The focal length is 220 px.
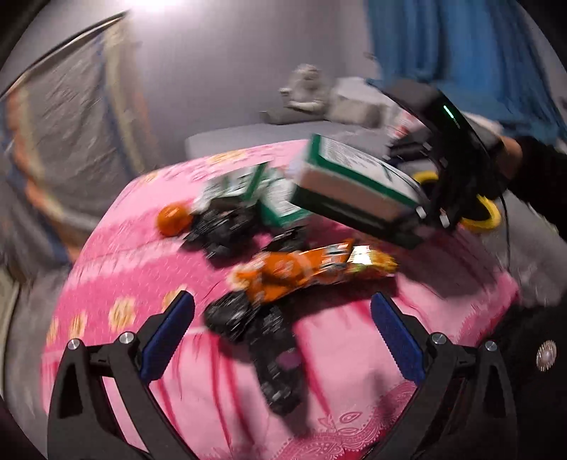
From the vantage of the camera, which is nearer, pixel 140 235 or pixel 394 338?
pixel 394 338

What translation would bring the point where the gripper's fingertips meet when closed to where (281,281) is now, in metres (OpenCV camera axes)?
(-0.002, 0.010, 0.055)

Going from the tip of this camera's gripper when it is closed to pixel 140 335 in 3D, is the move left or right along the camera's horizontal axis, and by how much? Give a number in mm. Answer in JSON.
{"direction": "left", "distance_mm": 57}

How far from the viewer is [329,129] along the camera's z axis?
1527 millimetres

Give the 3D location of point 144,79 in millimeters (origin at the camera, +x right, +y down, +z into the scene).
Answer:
(-1183, -1270, 1222)

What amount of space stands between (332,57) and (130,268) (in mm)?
2795

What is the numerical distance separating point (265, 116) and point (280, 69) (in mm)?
570

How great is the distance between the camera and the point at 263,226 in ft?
1.03

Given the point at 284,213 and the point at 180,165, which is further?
the point at 180,165

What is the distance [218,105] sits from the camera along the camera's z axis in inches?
67.30

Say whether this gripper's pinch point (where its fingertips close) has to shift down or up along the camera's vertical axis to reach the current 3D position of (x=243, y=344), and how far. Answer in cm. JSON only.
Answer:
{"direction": "down", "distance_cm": 6.8}

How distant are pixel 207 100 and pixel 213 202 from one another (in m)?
1.79

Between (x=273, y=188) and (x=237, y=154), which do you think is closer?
(x=273, y=188)

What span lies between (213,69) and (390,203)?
80.92 inches

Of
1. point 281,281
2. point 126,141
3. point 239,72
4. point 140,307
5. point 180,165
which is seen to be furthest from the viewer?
point 239,72

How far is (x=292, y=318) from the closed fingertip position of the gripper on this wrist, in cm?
8.1

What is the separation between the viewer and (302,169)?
188 mm

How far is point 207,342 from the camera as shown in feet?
0.57

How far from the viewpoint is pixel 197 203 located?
1.304 ft

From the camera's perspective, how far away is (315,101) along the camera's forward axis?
1.88m

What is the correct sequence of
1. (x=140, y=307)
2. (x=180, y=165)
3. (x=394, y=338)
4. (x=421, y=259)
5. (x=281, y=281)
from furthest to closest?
1. (x=180, y=165)
2. (x=421, y=259)
3. (x=140, y=307)
4. (x=281, y=281)
5. (x=394, y=338)

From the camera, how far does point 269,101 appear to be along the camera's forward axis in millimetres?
1919

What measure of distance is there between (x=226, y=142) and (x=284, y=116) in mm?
759

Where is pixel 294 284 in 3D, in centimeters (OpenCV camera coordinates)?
(0.9, 4.8, 18.8)

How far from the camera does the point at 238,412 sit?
122 mm

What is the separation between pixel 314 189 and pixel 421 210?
115 millimetres

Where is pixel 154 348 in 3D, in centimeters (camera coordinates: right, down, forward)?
(-4.9, 4.5, 6.2)
